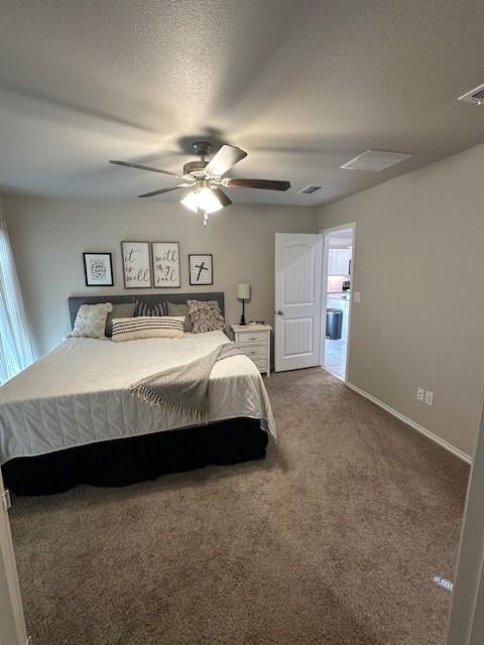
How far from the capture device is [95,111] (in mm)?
1625

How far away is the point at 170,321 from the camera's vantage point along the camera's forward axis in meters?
3.58

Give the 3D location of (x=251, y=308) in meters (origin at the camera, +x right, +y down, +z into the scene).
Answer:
(0.15, -0.21, 4.42)

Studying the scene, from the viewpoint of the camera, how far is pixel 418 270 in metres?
2.72

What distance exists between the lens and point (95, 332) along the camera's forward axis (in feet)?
11.3

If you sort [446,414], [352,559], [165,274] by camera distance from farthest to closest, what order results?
[165,274]
[446,414]
[352,559]

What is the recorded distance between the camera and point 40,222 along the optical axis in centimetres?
358

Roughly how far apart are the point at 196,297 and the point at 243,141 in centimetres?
234

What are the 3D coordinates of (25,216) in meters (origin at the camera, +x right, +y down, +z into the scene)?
(-2.63, -1.29, 3.53)

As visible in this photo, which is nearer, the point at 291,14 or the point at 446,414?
the point at 291,14

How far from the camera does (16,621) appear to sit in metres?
0.91

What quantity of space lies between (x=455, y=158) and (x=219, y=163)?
6.35ft

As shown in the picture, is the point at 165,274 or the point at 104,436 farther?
the point at 165,274

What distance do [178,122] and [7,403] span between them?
2.06 metres

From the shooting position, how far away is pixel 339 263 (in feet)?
22.7

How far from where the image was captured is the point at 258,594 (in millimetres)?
1383

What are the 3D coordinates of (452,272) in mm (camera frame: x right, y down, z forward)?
(1741, -413, 2404)

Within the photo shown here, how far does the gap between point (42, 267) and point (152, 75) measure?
10.4 feet

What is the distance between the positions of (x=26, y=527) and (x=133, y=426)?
79 centimetres

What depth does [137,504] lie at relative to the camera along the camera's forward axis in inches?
76.1

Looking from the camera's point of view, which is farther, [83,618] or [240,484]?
[240,484]

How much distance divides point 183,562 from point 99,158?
2.83m

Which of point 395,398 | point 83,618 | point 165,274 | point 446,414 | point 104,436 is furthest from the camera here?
point 165,274
